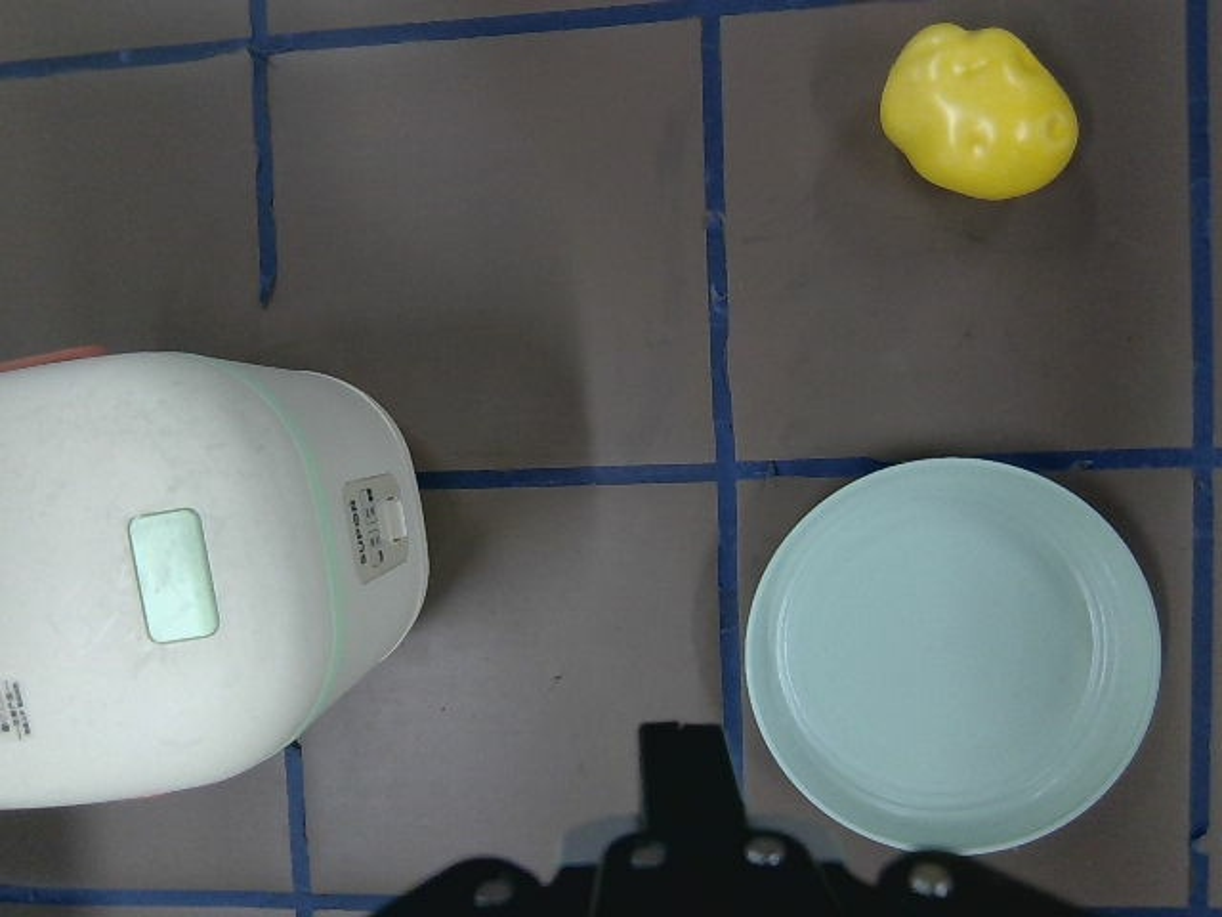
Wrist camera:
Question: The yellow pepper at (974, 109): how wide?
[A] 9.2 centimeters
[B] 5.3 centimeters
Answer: A

